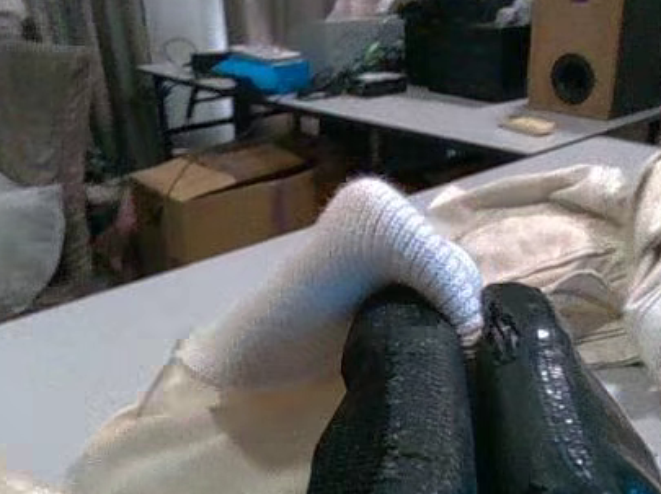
Operator: dist the spot at pixel column 266, row 468 to the spot at pixel column 550, row 348 (mm)? Number only.
Robot: 55
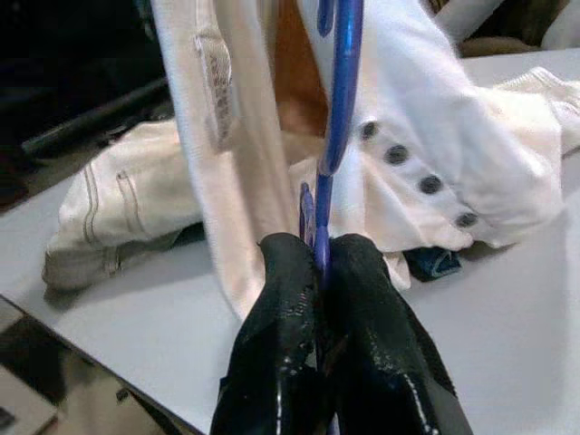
Operator: dist the spot at pixel column 225, row 327 to the spot at pixel column 476, row 277 (mm)? Number only.
Robot: 188
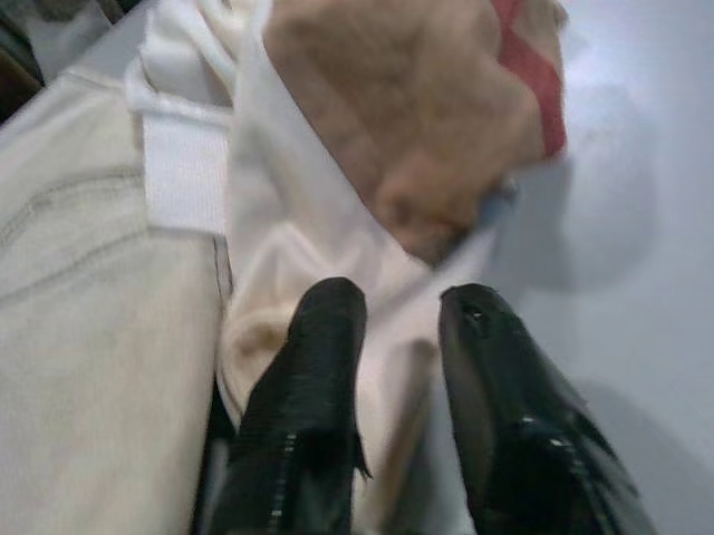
Operator: dist the spot at pixel column 592, row 122 to the spot at pixel column 642, row 290 (mm)? Number only.
Robot: 74
